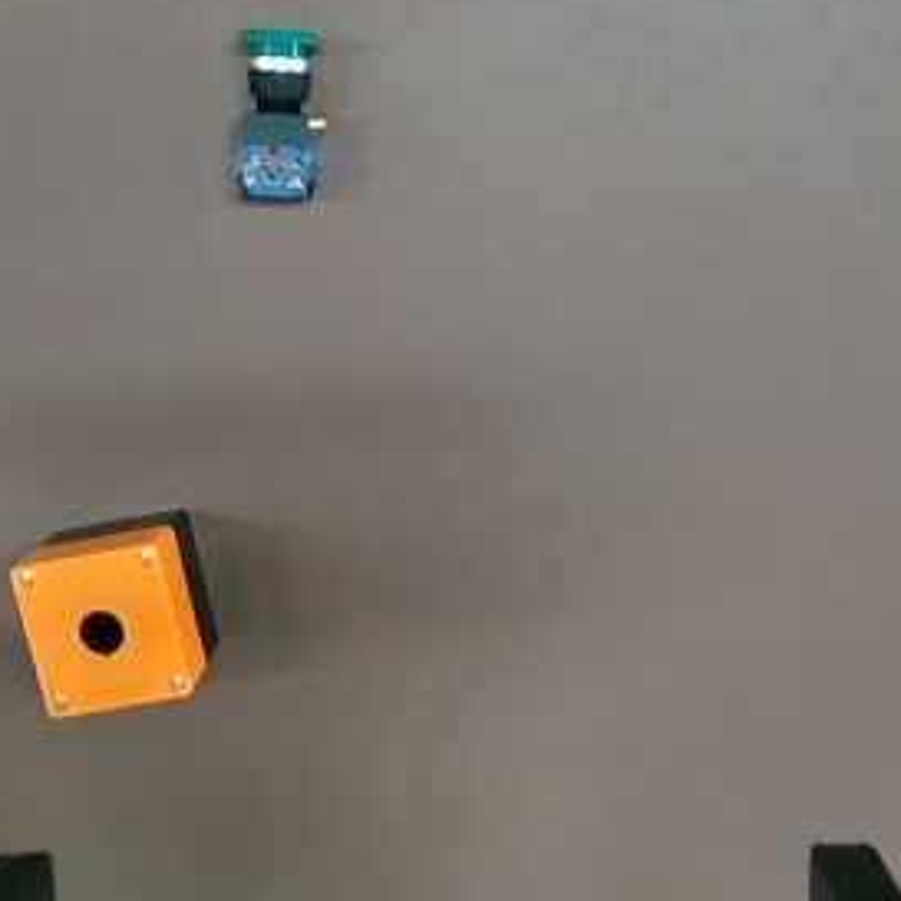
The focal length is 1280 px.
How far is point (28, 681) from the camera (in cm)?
67.9
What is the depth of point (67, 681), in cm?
61.3
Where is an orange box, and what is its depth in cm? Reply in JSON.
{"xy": [110, 595], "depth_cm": 60.4}
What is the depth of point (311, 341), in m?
0.645
